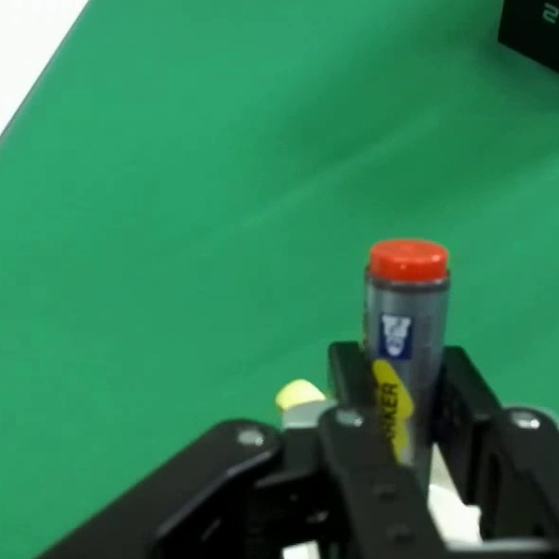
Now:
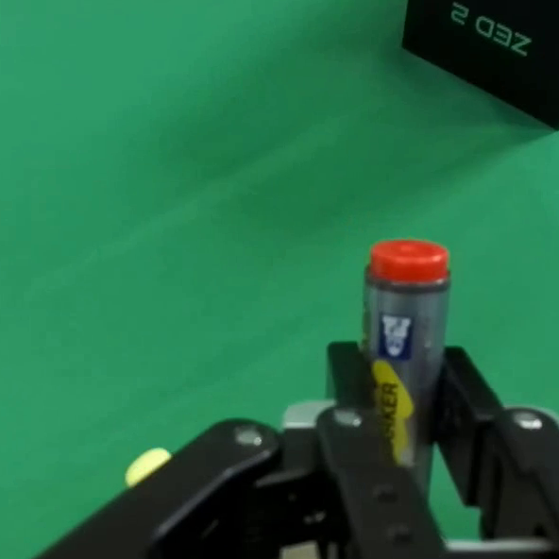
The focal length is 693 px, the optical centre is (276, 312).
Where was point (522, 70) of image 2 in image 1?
out of view
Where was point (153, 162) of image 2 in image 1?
[276, 150]
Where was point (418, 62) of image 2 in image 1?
[513, 55]
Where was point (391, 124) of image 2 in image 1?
[485, 113]
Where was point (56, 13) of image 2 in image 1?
[189, 18]
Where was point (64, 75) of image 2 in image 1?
[199, 73]
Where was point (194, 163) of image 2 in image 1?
[311, 150]
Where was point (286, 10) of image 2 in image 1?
[391, 9]
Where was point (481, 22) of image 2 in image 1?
out of view
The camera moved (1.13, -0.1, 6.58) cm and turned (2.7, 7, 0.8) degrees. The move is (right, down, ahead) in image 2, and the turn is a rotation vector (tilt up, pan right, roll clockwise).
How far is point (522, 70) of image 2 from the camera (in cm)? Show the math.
Match in image 1: out of view, so can't triangulate
Estimated depth ~ 34.5 cm
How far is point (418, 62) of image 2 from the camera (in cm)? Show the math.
Match in image 1: (513, 55)
Lens distortion: small
Corrected for the turn = (513, 55) rotated by (-2.7, -7, -0.8) degrees = (416, 97)
Parallax in y = 97 - 62 = 35 px
Pixels from centre = 97 - 312 = -215 px
Depth = (focal length * move down - pixels from centre * move ahead) / parallax = (693 * (-0.1) - (-215) * 6.58) / 35 = (-69.3 - (-1414.7)) / 35 = 1345.4 / 35 = 38.4 cm
